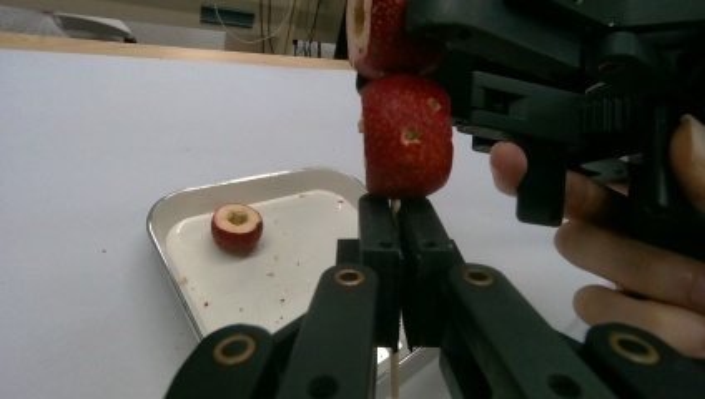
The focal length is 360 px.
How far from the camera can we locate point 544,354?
0.050 metres

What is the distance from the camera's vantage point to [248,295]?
0.192 m

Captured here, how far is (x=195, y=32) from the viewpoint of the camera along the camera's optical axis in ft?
4.963

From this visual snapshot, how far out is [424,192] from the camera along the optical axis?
9.4 centimetres

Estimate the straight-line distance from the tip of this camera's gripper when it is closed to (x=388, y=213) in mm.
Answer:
21

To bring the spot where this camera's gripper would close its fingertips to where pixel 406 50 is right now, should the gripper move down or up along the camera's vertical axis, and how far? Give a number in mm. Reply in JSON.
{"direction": "up", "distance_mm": 43}

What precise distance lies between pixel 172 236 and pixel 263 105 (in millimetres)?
208

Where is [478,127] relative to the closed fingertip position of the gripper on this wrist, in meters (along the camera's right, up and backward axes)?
(0.035, 0.033, -0.014)

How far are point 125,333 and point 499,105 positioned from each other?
7.27 inches

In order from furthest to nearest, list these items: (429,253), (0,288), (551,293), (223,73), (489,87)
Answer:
1. (223,73)
2. (551,293)
3. (0,288)
4. (489,87)
5. (429,253)

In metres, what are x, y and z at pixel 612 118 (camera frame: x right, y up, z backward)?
(0.092, 0.029, -0.127)

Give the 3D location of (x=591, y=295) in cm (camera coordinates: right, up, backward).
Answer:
(7.9, -3.2, -11.9)

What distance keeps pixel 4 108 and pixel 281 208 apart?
0.681ft

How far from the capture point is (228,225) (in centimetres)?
20.2

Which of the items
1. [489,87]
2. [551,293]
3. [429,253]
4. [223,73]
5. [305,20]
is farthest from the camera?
[305,20]

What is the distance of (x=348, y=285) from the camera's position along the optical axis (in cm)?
6.8

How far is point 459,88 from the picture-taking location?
0.120 m

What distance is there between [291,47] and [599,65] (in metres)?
1.729

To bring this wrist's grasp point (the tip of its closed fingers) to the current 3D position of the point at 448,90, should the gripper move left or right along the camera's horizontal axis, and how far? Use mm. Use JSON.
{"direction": "right", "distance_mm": 22}

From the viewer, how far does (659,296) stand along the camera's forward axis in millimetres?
105

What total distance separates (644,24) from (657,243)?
67 millimetres

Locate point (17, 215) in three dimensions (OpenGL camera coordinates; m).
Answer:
(-0.178, -0.008, -0.190)

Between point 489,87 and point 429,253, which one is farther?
point 489,87

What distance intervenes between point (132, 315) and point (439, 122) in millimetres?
165

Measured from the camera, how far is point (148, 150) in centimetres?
26.5

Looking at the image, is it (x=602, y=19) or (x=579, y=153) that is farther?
(x=579, y=153)
